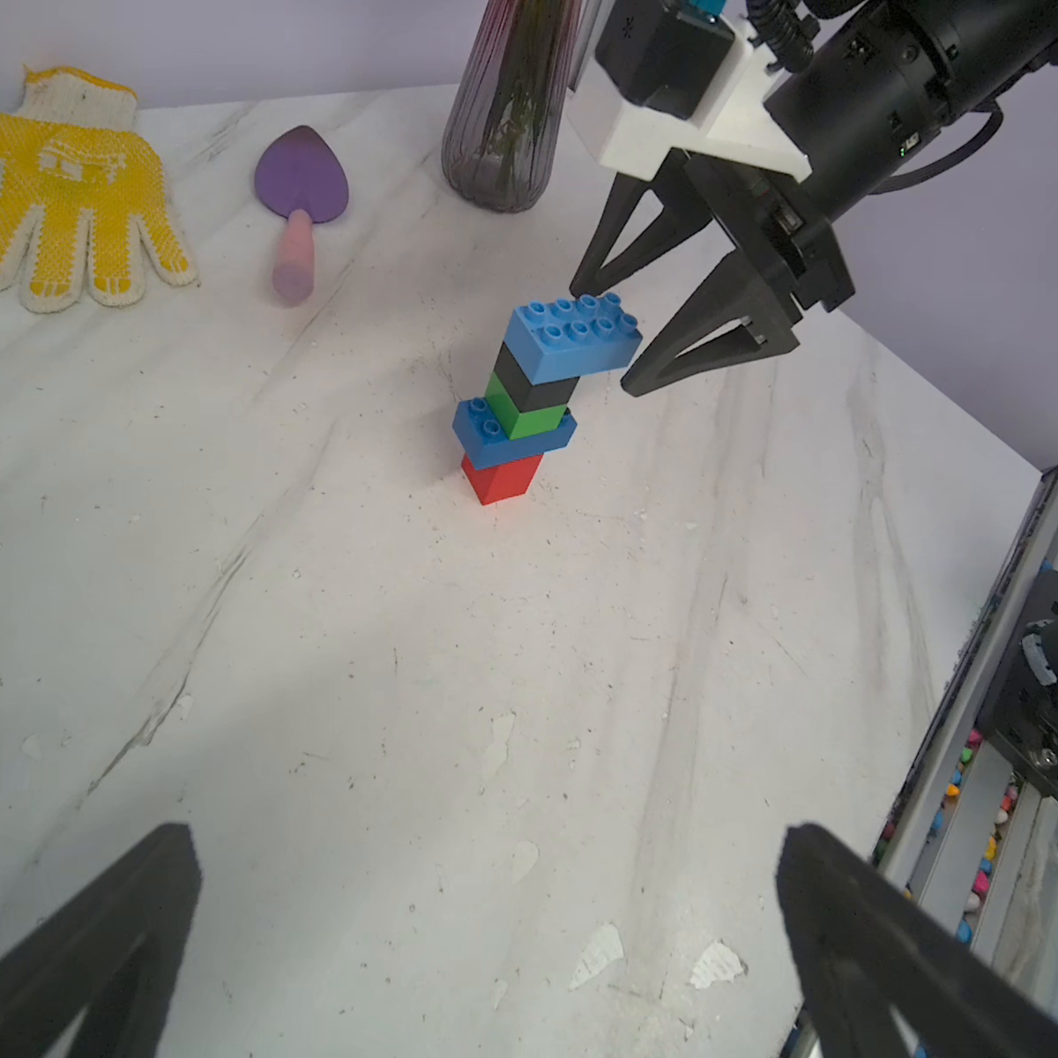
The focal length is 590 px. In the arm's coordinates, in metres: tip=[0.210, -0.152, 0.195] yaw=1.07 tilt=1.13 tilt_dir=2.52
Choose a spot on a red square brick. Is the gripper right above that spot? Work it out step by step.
Red square brick: at (501, 477)
Going straight down, the gripper lands at: (380, 940)
Error right in the picture: about 0.042 m
Error up in the picture: about 0.213 m
Picture right, in the arm's axes = (cos(yaw), sin(yaw)) = (cos(1.07), sin(1.07)) = (0.480, 0.877)
Picture up, in the arm's axes = (-sin(yaw), cos(yaw)) = (-0.877, 0.480)
Move = error right * picture right + error up * picture up = 0.042 * (0.480, 0.877) + 0.213 * (-0.877, 0.480) = (-0.167, 0.139) m
New position = tip + move = (0.210, -0.152) + (-0.167, 0.139) = (0.043, -0.013) m
Distance to move = sqrt((-0.167)^2 + 0.139^2) = 0.217 m
Lined up (within 0.02 m)? 0.217 >= 0.02, so no
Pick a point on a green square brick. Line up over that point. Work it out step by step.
Green square brick: at (524, 421)
Going straight down, the gripper lands at: (380, 940)
Error right in the picture: about 0.042 m
Error up in the picture: about 0.211 m
Picture right, in the arm's axes = (cos(yaw), sin(yaw)) = (cos(1.07), sin(1.07)) = (0.480, 0.877)
Picture up, in the arm's axes = (-sin(yaw), cos(yaw)) = (-0.877, 0.480)
Move = error right * picture right + error up * picture up = 0.042 * (0.480, 0.877) + 0.211 * (-0.877, 0.480) = (-0.165, 0.138) m
New position = tip + move = (0.210, -0.152) + (-0.165, 0.138) = (0.045, -0.014) m
Distance to move = sqrt((-0.165)^2 + 0.138^2) = 0.215 m
Lined up before the move (within 0.02 m)? 0.215 >= 0.02, so no
